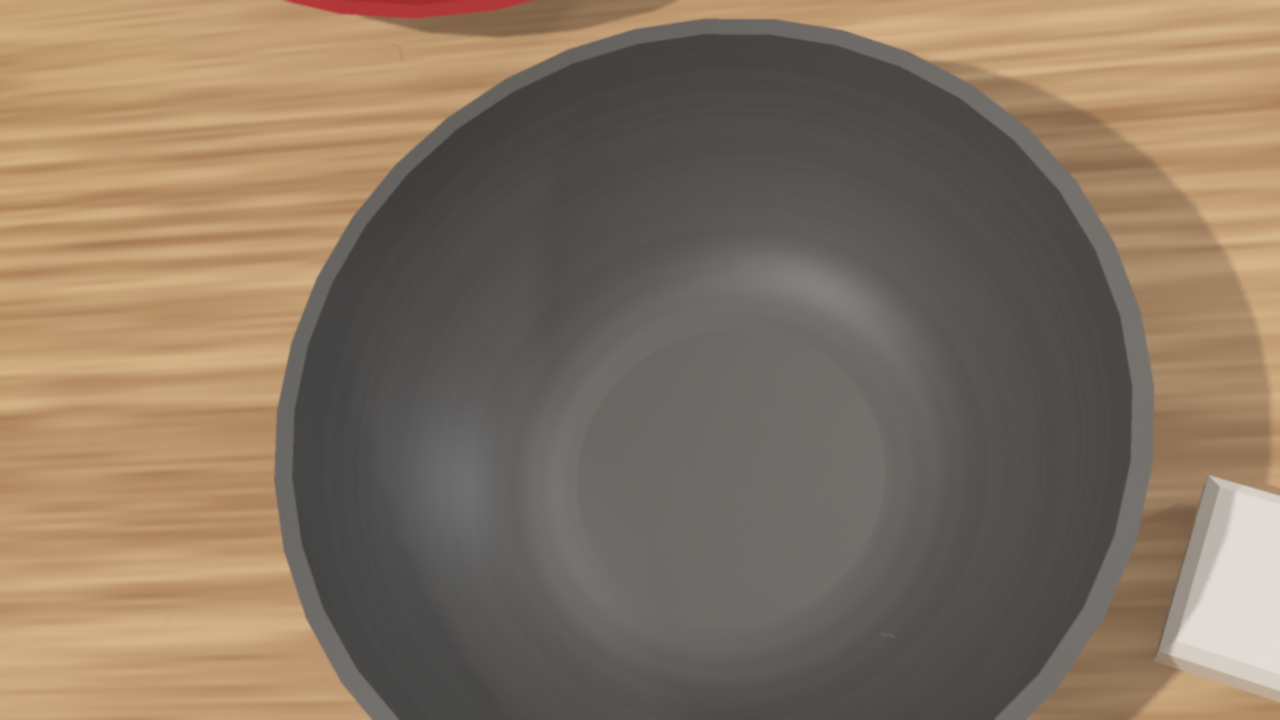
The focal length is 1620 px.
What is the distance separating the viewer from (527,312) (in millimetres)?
291

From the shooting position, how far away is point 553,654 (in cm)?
27.0

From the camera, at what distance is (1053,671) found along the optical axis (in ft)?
0.727

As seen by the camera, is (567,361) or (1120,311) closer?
(1120,311)

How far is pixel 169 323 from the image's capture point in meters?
0.319

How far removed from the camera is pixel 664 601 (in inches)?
10.85

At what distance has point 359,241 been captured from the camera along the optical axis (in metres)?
0.268

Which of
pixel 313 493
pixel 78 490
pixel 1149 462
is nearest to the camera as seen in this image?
pixel 1149 462

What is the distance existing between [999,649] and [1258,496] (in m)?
0.051

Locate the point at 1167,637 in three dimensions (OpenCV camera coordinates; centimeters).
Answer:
(8.2, 4.3, 25.1)

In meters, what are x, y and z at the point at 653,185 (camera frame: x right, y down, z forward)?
(0.002, -0.031, 0.289)

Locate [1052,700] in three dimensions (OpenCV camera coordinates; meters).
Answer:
(0.067, 0.055, 0.261)

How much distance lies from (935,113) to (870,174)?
0.019 meters

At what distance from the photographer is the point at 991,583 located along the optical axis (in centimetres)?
25.4

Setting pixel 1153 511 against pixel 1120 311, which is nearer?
pixel 1120 311

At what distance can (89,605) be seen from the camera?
0.300 metres

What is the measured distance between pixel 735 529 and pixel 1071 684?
0.199ft

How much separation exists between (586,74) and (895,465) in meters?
0.085

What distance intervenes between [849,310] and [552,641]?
0.078 metres

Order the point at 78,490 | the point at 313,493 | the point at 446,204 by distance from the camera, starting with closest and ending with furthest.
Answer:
the point at 313,493, the point at 446,204, the point at 78,490

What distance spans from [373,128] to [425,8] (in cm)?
3.2

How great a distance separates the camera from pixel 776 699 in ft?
0.859
